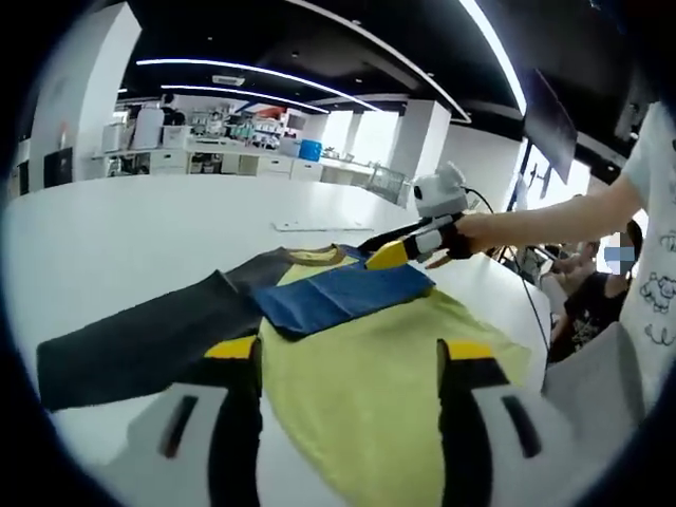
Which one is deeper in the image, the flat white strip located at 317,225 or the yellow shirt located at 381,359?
flat white strip
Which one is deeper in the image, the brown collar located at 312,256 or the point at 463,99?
point at 463,99
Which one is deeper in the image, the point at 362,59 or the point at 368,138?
point at 368,138
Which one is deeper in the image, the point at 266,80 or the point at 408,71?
point at 266,80
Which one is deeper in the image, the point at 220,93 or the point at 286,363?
point at 220,93
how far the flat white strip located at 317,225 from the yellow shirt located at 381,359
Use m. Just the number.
0.39
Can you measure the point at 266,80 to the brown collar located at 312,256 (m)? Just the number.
6.79
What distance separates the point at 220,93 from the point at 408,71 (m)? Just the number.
5.31
